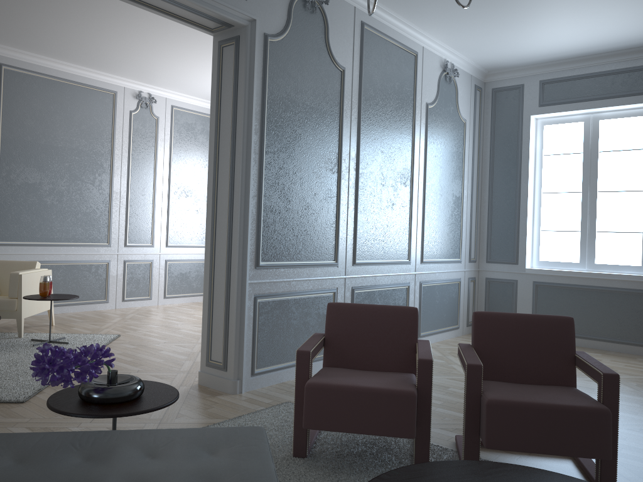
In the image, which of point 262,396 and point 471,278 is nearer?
point 262,396

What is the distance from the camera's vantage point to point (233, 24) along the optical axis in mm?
3299

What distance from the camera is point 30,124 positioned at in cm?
585

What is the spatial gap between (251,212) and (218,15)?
1141 mm

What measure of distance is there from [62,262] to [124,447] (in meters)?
5.20

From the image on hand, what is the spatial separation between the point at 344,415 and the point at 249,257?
4.55 ft

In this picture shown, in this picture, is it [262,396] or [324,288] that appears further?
[324,288]

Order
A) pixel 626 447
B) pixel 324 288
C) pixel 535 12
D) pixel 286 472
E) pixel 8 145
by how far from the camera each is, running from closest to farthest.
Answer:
pixel 286 472, pixel 626 447, pixel 324 288, pixel 535 12, pixel 8 145

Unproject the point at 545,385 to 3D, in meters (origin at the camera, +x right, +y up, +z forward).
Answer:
(1.00, -0.69, 2.49)

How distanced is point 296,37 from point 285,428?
7.89 ft

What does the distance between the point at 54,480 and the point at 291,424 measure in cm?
161

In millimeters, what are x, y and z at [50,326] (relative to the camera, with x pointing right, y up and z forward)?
(-2198, -769, 4517)

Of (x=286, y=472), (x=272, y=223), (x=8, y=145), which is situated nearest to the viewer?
(x=286, y=472)

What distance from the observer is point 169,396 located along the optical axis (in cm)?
187

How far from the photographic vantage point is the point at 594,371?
7.35ft

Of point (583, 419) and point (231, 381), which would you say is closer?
point (583, 419)

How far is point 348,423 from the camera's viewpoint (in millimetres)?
2192

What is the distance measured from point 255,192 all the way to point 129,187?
12.7 ft

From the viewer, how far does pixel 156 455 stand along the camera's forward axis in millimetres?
1456

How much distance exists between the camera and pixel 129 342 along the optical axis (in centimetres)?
470

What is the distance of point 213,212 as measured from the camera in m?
3.43

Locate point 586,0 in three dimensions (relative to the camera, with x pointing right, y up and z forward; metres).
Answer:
(1.93, 1.68, 4.06)

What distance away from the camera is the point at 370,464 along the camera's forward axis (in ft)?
7.60
